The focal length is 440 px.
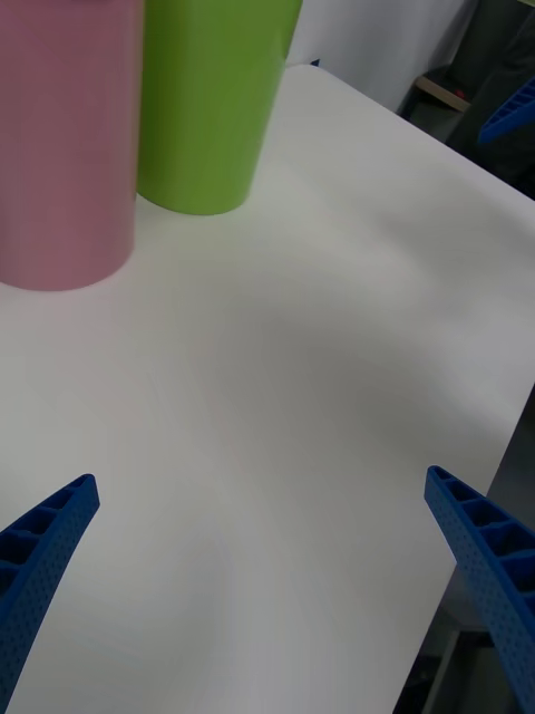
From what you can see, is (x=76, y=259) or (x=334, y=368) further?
(x=334, y=368)

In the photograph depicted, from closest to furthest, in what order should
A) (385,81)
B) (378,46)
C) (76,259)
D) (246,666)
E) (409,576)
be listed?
(246,666) → (409,576) → (76,259) → (378,46) → (385,81)

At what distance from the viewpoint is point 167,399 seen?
0.350 meters

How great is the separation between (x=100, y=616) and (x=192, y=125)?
399 millimetres

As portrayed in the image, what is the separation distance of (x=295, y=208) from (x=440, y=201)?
9.74 inches

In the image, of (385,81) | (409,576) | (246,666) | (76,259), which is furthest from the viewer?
(385,81)

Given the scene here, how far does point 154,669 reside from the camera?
0.815ft

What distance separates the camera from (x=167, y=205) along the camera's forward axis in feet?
1.578

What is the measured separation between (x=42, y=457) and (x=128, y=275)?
7.45 inches

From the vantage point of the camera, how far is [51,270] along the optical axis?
0.365 metres

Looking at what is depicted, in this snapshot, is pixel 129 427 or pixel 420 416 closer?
pixel 129 427

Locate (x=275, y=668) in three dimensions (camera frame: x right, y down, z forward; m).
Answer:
(0.006, 0.188, 0.264)

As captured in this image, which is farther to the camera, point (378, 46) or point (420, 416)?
point (378, 46)

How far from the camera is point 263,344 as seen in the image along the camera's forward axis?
406mm

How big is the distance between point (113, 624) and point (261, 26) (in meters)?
0.443

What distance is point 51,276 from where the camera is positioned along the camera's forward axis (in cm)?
37.0

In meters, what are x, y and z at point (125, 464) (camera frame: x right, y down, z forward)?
(-0.100, 0.075, 0.312)

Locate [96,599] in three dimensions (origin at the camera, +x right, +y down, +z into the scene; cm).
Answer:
(-10.2, 14.4, 26.1)

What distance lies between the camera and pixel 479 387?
44.4 centimetres

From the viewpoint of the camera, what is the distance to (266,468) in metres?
0.335

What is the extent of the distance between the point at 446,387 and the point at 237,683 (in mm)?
309

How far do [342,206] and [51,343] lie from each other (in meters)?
0.397

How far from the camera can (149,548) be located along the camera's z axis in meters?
0.284
